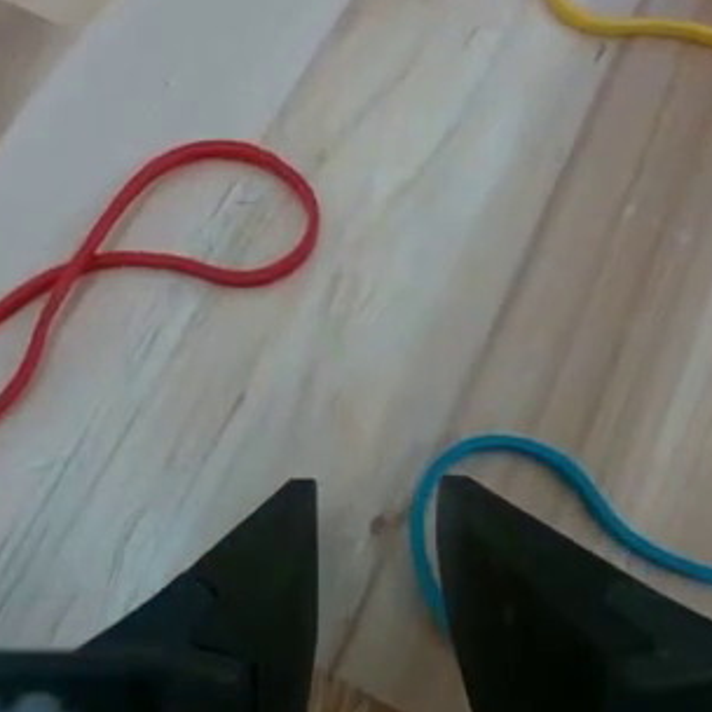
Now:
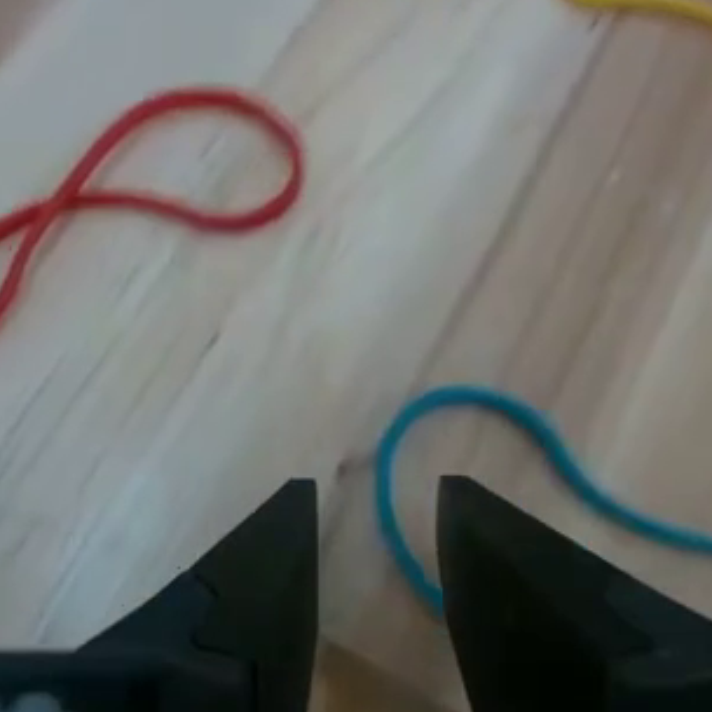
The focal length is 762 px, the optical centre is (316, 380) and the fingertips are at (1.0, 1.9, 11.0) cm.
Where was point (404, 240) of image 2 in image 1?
[423, 287]
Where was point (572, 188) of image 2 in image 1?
[588, 225]
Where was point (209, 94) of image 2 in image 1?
[220, 148]
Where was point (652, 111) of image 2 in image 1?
[663, 141]
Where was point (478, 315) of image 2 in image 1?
[504, 360]
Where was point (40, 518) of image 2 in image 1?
[81, 588]
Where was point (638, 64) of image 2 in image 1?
[647, 94]
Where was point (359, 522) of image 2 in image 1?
[395, 576]
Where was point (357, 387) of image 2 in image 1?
[387, 439]
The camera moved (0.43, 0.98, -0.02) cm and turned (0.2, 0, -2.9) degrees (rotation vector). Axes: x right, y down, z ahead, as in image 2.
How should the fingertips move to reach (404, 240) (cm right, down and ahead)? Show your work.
Match in image 1: (423, 287)
Lens distortion: small
Corrected for the turn = (423, 287) rotated by (-0.2, 0, 2.9) degrees = (427, 295)
Shift in y = 295 - 240 = 55 px
Pixels from centre = 295 - 380 = -85 px
Depth = (focal length * move down - pixels from centre * move ahead) / shift = (762 * 0.98 - (-85) * (-0.02)) / 55 = (746.76 - 1.7) / 55 = 745.06 / 55 = 13.5 cm
Right of the camera = (x - centre x) * depth / focal length = (404 - 316) * 13.5 / 762 = 1.6 cm
Down from the camera = (y - centre y) * depth / focal length = (240 - 380) * 13.5 / 762 = -2.5 cm
Offset = (right, down, depth) - fingertips = (1.6, -2.5, 13.5) - (1.0, 1.9, 11.0) = (0.6, -4.4, 2.5) cm
If I closed now, would that point be between the fingertips? no
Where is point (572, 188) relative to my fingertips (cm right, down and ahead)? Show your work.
Match in image 1: (588, 225)
Lens distortion: small
Corrected for the turn = (588, 225) rotated by (-0.2, 0, 2.9) degrees = (595, 242)
Shift in y = 242 - 188 = 54 px
Pixels from centre = 242 - 380 = -138 px
Depth = (focal length * move down - pixels from centre * move ahead) / shift = (762 * 0.98 - (-138) * (-0.02)) / 54 = (746.76 - 2.76) / 54 = 744 / 54 = 13.8 cm
Right of the camera = (x - centre x) * depth / focal length = (572 - 316) * 13.8 / 762 = 4.6 cm
Down from the camera = (y - centre y) * depth / focal length = (188 - 380) * 13.8 / 762 = -3.5 cm
Offset = (right, down, depth) - fingertips = (4.6, -3.5, 13.8) - (1.0, 1.9, 11.0) = (3.6, -5.4, 2.8) cm
If I closed now, would that point be between the fingertips? no
